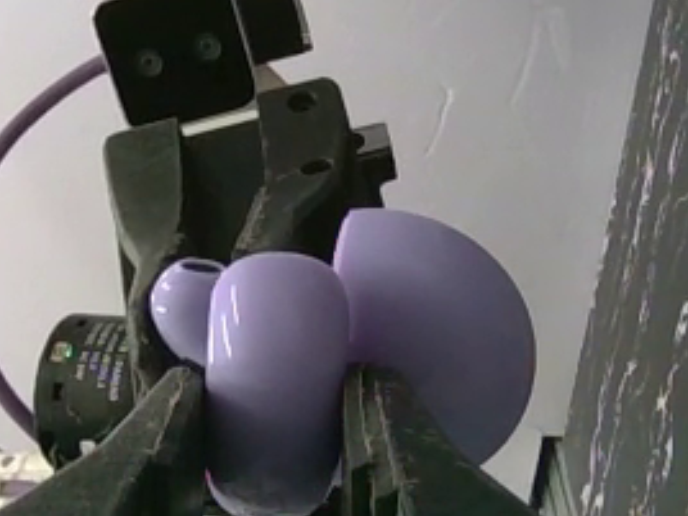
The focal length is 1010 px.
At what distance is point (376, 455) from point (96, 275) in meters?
0.798

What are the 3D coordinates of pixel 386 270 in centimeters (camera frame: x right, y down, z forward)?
(0.6, 0.2, 14.9)

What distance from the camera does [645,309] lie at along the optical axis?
0.648 m

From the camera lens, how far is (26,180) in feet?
2.807

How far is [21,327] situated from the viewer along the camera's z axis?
89.5 cm

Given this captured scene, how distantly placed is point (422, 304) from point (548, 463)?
78.8cm

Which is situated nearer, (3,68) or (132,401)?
(132,401)

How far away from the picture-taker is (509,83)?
804 millimetres

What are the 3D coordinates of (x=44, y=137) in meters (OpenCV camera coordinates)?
(-0.250, -0.101, 0.842)

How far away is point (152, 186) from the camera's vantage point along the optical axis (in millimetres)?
253

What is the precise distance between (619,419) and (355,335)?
0.569 meters

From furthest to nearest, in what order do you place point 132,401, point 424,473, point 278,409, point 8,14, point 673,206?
1. point 8,14
2. point 673,206
3. point 132,401
4. point 278,409
5. point 424,473

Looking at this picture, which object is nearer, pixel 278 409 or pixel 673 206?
pixel 278 409

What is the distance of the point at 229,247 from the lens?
0.260 m

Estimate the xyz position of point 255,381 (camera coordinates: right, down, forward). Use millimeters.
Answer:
(-12, 16, 133)

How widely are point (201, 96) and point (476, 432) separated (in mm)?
175

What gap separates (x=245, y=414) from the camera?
0.133 m

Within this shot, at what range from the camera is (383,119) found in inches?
32.37

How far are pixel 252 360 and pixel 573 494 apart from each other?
2.282 feet

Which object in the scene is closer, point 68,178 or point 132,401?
point 132,401

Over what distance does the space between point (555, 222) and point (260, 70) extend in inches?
22.22

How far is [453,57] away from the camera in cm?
80.3

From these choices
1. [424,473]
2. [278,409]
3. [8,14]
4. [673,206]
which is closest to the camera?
[424,473]
